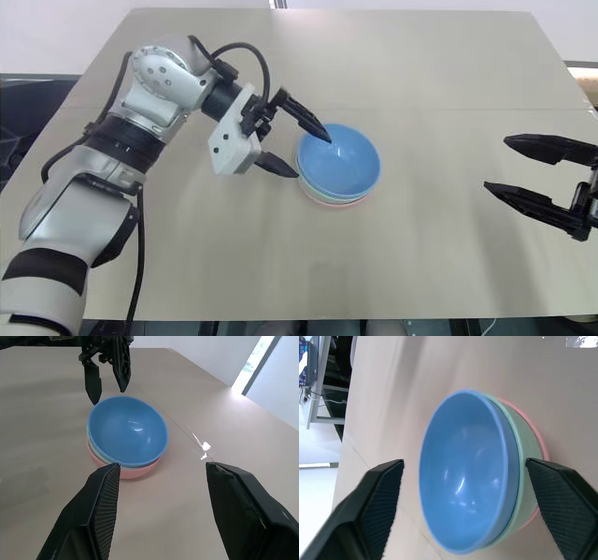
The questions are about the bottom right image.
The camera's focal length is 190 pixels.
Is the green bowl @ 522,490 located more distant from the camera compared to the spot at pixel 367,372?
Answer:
No.
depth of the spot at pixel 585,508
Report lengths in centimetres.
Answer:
6.1
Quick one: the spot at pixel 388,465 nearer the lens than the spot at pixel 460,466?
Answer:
Yes.
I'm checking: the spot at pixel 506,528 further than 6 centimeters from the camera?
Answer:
Yes.
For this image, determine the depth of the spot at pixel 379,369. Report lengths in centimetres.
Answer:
43.6
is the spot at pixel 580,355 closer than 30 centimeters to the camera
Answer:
Yes.
